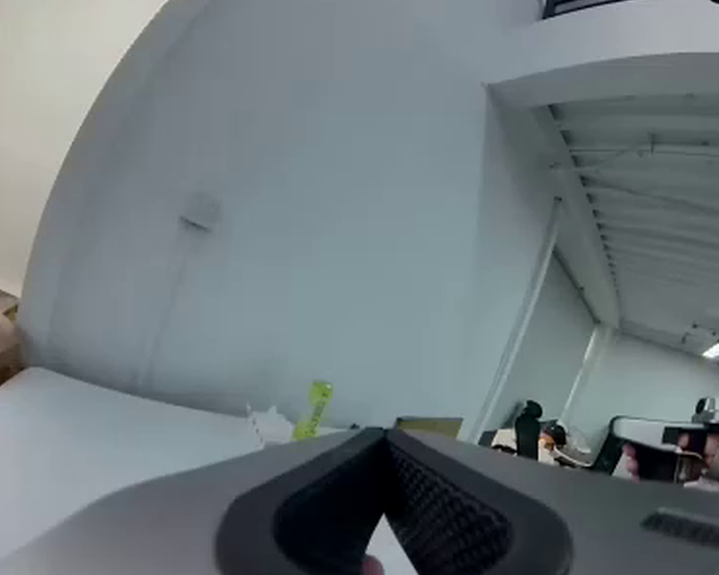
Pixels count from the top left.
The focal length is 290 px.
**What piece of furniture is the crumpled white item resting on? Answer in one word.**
Table

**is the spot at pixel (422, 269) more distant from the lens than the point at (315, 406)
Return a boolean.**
True

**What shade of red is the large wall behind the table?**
It's pale grey, not red.

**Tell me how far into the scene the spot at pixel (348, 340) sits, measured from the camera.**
In camera coordinates, the spot at pixel (348, 340) has a depth of 107.2 centimetres.

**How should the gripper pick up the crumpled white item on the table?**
Gently, with a light pinch.

